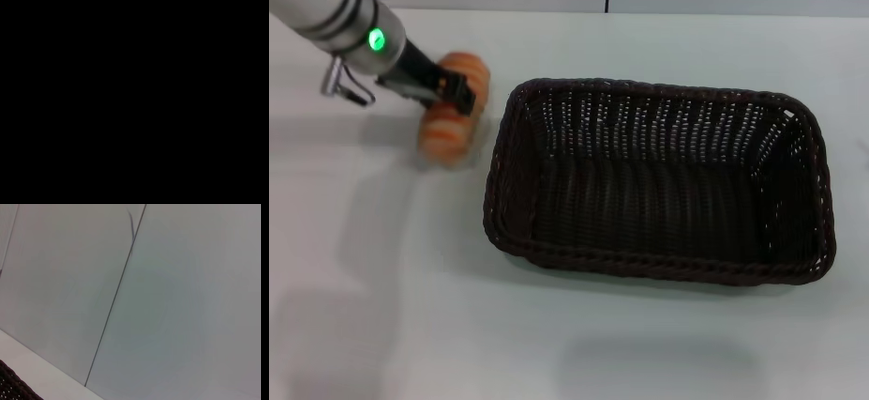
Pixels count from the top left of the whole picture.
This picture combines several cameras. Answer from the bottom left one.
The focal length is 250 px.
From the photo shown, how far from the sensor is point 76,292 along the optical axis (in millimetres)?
612

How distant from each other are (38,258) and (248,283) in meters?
0.53

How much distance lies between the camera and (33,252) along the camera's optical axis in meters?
0.69

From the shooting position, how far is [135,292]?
53.3 centimetres

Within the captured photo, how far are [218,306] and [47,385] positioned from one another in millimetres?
408

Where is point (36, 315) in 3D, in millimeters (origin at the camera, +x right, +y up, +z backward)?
(-265, -35, -681)

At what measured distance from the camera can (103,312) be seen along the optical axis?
574 millimetres

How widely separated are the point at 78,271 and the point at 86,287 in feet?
0.16

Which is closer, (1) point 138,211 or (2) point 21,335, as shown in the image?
(1) point 138,211

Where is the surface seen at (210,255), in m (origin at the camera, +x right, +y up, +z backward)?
(0.143, 0.087, -0.459)

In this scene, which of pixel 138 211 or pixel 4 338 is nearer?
pixel 138 211

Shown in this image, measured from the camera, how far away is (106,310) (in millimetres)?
570

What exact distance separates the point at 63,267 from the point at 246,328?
0.45 meters

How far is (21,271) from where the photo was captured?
0.71 m

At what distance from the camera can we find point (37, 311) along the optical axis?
678 mm

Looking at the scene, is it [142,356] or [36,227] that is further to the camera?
[36,227]

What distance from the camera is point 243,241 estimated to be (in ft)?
1.42

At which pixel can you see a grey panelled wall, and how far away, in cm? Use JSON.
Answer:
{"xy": [163, 285], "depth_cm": 50.3}
